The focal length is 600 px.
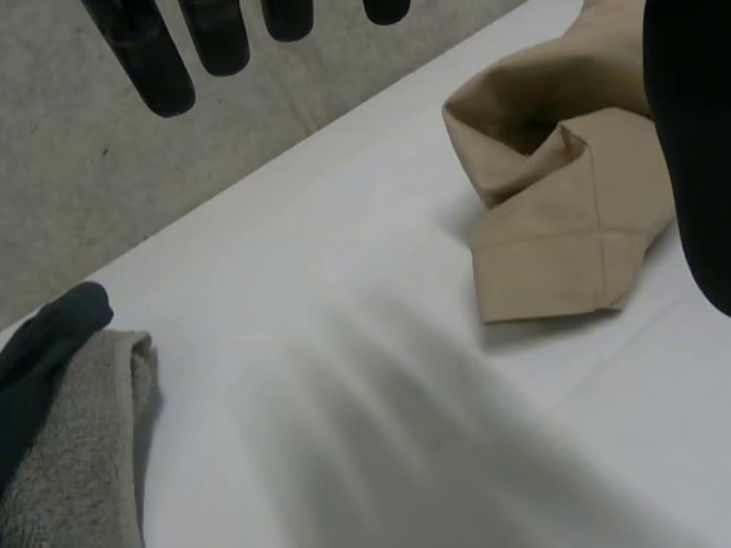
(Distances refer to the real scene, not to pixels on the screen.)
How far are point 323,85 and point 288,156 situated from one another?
0.338 feet

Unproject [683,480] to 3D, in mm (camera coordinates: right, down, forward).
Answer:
(97, 63, 177)

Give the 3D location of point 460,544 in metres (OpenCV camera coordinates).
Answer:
(0.031, 0.088, 0.194)

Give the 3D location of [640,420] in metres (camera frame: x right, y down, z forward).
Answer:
(0.094, 0.050, 0.199)

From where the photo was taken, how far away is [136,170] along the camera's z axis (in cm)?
64.6

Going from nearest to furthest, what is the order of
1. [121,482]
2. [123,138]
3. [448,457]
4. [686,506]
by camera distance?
[686,506]
[448,457]
[121,482]
[123,138]

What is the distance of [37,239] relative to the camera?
629 mm

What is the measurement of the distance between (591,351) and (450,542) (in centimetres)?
9.0

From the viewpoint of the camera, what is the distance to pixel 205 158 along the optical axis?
2.198 feet

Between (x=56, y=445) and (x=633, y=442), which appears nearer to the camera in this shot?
(x=633, y=442)

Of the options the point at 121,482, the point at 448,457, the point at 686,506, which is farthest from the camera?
the point at 121,482

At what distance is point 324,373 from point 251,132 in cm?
45.1

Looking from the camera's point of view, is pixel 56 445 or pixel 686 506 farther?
pixel 56 445

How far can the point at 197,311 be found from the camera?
1.417 ft

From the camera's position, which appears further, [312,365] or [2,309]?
[2,309]

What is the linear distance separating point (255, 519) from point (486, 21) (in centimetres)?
70.3

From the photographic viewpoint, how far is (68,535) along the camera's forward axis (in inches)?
9.58

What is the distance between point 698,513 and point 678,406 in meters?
0.039

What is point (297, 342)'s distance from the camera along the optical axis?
0.336 m

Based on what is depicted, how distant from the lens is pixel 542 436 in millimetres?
211

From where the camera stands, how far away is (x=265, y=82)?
0.672 metres

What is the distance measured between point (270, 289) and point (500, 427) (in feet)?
0.725

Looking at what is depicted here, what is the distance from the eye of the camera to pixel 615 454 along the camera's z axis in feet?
0.634
